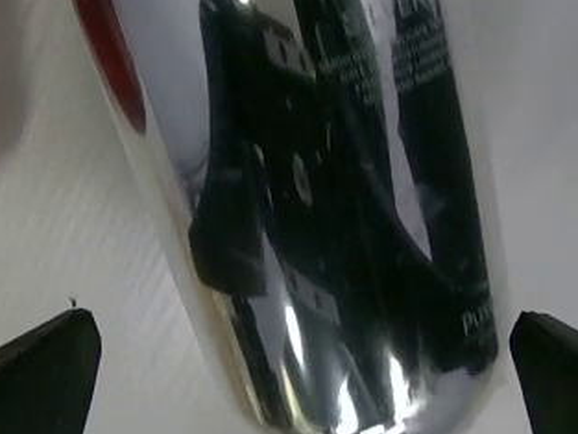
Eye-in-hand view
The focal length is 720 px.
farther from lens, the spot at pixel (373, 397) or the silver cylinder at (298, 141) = the spot at pixel (373, 397)
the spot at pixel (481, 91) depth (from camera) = 199 mm
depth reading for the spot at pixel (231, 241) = 139 mm
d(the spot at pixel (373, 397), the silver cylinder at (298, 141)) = 59 mm
